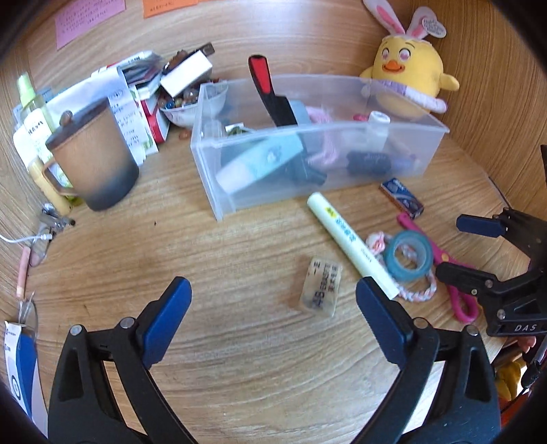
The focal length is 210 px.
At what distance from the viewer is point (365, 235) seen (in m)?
0.168

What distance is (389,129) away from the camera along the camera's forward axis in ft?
0.479

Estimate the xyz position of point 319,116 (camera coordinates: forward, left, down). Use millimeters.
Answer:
(247, -60, -138)

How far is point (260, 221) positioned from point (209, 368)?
12.4 centimetres

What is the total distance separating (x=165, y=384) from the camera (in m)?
0.097

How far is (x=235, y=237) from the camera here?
0.559 feet

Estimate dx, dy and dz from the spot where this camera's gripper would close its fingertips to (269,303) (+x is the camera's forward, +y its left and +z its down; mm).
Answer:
(6, 3, 22)

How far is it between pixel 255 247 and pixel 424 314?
0.483ft

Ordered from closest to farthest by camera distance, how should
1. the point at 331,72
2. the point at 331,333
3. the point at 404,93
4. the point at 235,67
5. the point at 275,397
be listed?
the point at 275,397 → the point at 331,333 → the point at 404,93 → the point at 235,67 → the point at 331,72

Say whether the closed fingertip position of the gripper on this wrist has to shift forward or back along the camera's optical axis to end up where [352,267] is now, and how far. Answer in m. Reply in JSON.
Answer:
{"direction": "forward", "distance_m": 0.020}

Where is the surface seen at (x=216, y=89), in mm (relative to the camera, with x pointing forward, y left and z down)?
(222, 73, -168)

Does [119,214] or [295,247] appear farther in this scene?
[119,214]

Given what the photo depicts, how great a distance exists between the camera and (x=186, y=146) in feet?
0.860

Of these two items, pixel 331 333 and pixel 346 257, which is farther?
pixel 346 257

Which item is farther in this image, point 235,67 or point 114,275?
point 235,67

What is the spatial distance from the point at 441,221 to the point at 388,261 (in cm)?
10.6

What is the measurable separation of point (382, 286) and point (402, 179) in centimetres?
14.8

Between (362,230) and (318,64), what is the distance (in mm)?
345

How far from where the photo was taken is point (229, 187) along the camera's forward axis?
0.159 meters

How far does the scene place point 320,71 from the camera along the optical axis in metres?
0.331

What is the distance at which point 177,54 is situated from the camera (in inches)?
7.77

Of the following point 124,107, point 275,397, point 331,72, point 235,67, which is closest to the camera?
point 275,397

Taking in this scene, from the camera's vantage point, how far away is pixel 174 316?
0.083 m

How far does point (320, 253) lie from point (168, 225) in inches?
5.44

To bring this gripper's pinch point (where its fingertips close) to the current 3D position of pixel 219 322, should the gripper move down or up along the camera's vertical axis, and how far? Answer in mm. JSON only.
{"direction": "down", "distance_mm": 34}

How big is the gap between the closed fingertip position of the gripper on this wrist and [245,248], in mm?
42

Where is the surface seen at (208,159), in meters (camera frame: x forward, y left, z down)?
(0.131, 0.044, -0.041)
